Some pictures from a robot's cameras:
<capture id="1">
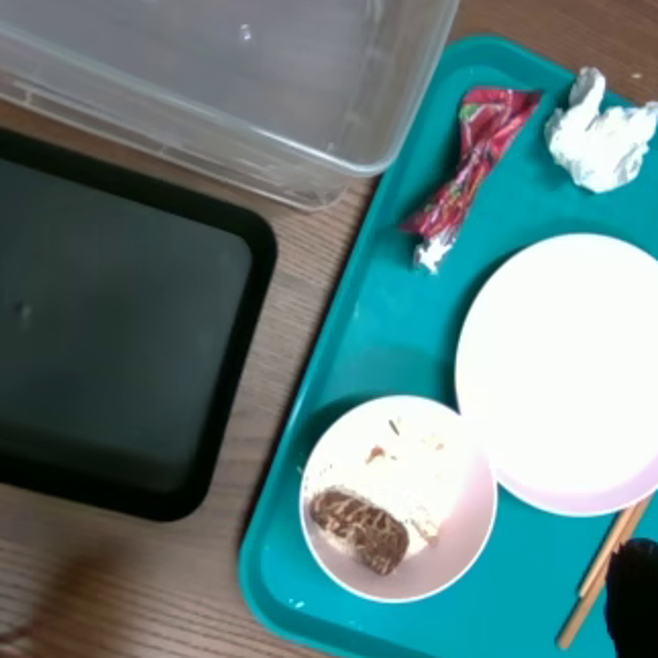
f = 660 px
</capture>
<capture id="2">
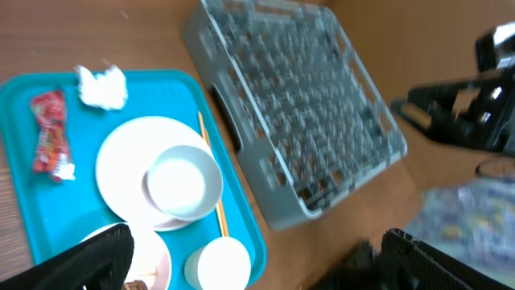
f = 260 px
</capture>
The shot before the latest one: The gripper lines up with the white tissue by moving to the right.
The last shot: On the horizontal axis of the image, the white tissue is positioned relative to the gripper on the left.
